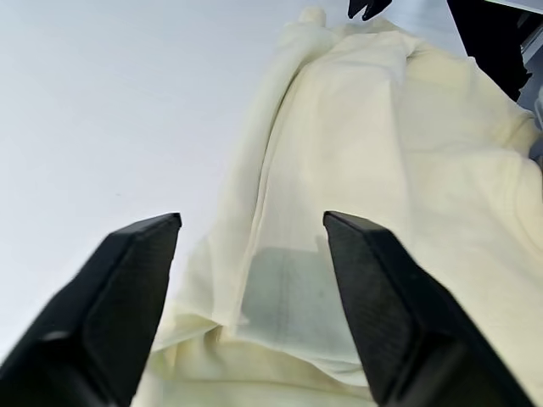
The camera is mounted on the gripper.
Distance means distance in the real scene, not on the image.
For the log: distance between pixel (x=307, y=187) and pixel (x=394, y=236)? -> 3.2 in
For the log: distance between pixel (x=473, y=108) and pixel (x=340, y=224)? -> 9.3 in
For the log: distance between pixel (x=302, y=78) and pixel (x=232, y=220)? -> 5.2 in
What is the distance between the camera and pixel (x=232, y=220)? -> 5.2 in
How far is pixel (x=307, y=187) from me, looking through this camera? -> 5.8 in
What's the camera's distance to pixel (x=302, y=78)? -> 7.7 in
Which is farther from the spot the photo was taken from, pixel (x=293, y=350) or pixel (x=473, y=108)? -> pixel (x=473, y=108)
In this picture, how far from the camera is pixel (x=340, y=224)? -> 3.4 in
